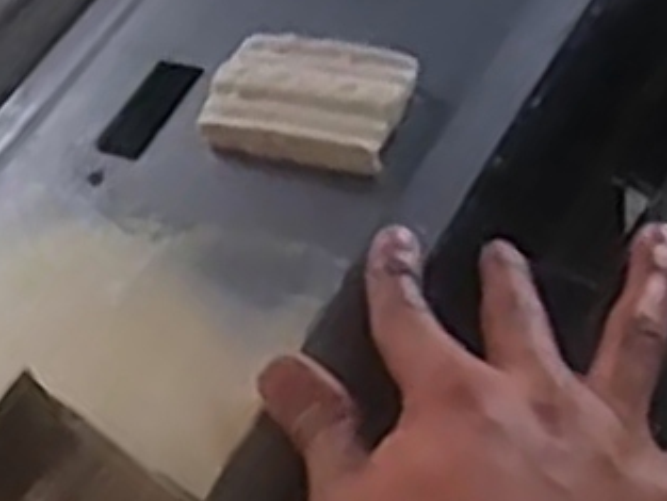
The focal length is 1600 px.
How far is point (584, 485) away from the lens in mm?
432

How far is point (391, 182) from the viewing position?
21.81 inches

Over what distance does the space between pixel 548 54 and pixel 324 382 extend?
179mm

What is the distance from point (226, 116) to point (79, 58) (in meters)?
0.105

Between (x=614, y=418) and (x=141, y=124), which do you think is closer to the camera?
(x=614, y=418)

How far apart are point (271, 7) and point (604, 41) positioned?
128 mm

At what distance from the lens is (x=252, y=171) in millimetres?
559

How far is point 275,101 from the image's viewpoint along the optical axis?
0.563 metres

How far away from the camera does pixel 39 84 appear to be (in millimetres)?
641

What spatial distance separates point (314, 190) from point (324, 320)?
5.7 centimetres

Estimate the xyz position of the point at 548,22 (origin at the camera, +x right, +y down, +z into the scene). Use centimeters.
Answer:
(8.1, -8.6, 60.7)

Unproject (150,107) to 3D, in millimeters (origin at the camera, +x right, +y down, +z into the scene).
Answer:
(-69, -54, 596)

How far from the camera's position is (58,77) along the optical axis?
637mm

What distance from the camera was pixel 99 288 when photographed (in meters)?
0.535

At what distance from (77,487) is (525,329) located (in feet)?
0.465

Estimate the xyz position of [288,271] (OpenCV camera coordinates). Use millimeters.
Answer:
(-15, 7, 527)

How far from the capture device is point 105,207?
1.836ft

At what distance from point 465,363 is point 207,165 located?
0.486 ft

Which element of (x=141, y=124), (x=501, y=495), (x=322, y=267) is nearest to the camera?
(x=501, y=495)

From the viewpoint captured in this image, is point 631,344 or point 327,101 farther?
point 327,101

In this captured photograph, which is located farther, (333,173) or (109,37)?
(109,37)

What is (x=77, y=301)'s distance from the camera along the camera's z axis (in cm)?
53.3

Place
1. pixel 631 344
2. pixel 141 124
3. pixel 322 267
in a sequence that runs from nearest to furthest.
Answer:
1. pixel 631 344
2. pixel 322 267
3. pixel 141 124
